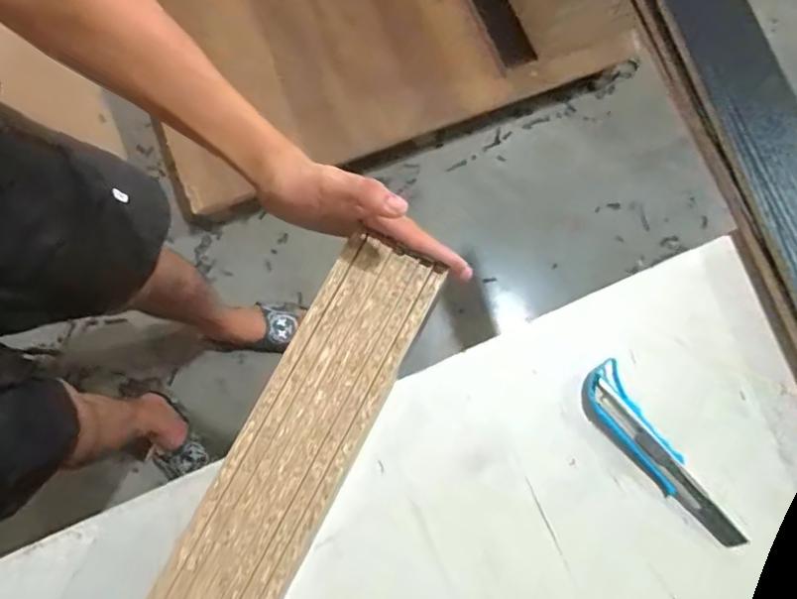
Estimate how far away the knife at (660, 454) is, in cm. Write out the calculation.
Opposite edges: (595, 367), (729, 547)
Real size across the line of sight ≈ 20.6 cm
Size in pixels = √((729 − 595)² + (547 − 367)²) = 224 px
Focal length ≈ 570 px
Depth = focal length × real size ÷ size in pixels = 570 × 20.6 ÷ 224 = 52.4 cm
